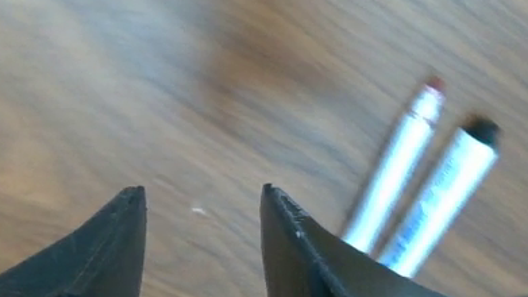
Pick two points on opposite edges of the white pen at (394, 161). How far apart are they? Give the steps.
Real size: about 1.3 cm
Edges: (382, 155), (411, 170)
Size in pixels = sqrt((411 - 382)^2 + (170 - 155)^2) = 33 px
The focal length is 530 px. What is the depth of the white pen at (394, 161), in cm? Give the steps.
Depth = focal length * real size / size in pixels = 530 * 1.3 / 33 = 20.9 cm
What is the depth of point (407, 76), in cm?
19.3
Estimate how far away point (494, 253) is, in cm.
21.8
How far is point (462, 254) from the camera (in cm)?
21.9
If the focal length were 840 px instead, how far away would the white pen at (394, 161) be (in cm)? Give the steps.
Depth = focal length * real size / size in pixels = 840 * 1.3 / 33 = 33.1 cm
